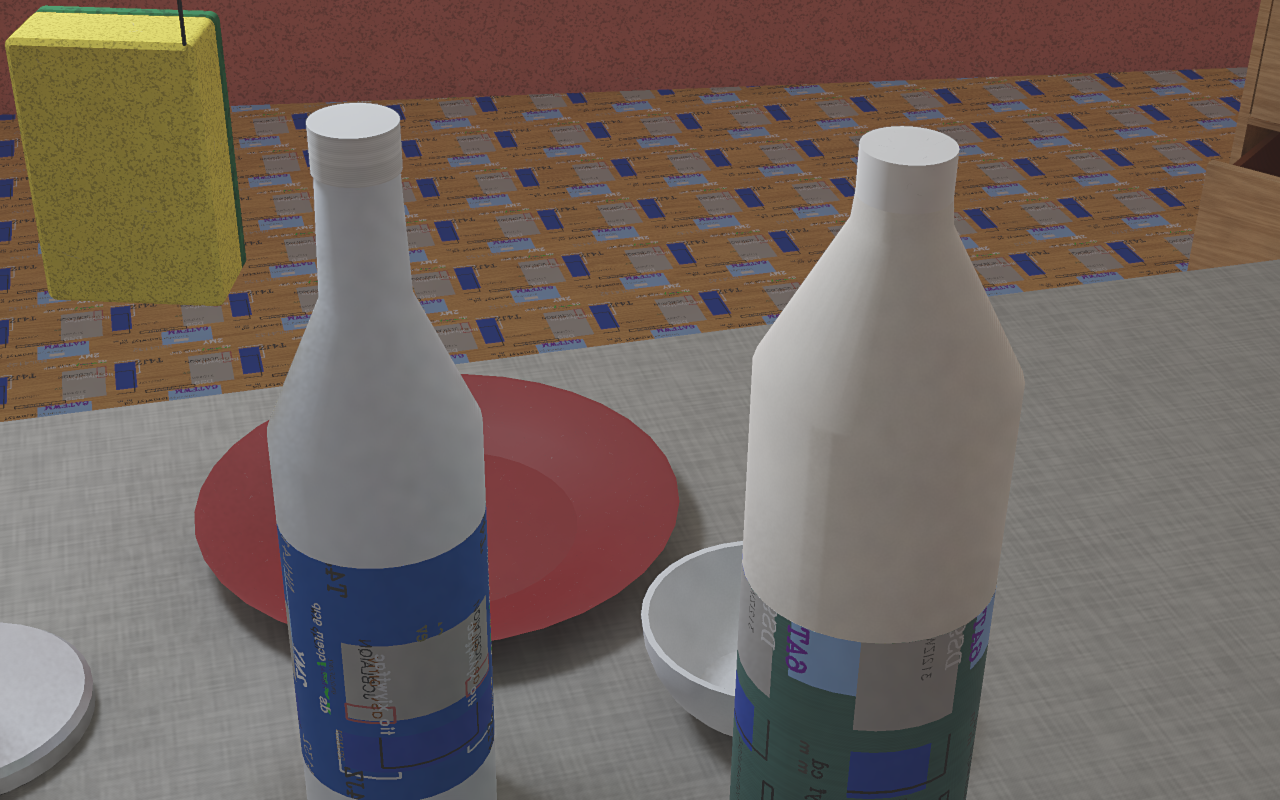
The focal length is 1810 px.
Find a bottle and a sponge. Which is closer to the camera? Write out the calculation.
Bottle: at (875, 501), depth ≈ 56.2 cm
Sponge: at (129, 154), depth ≈ 63.4 cm
Comparison: 56.2 < 63.4
Closer to the camera: bottle
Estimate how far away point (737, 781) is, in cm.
66.4
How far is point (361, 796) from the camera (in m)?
0.69
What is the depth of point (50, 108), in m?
0.63
